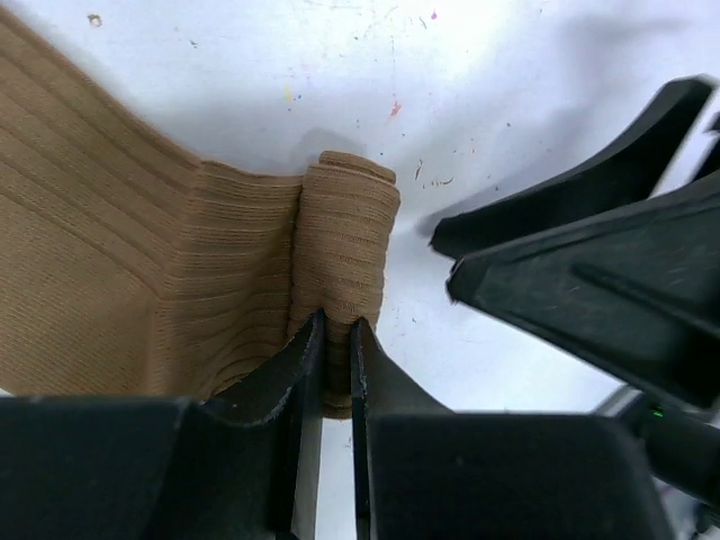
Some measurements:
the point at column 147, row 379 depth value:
0.122 metres
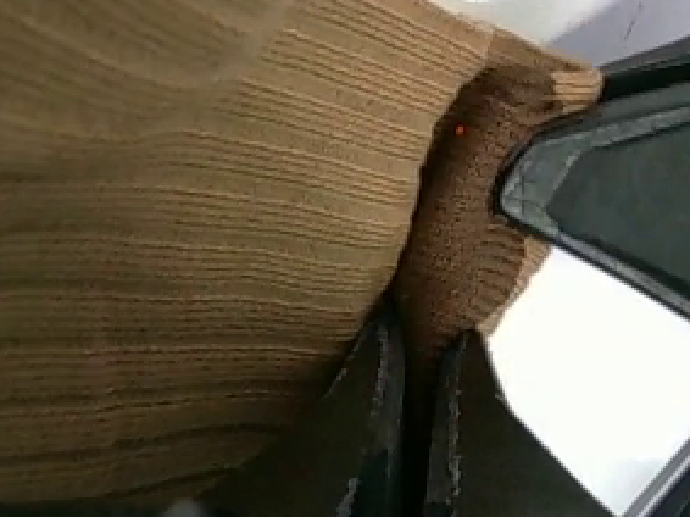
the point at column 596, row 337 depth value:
0.271 metres
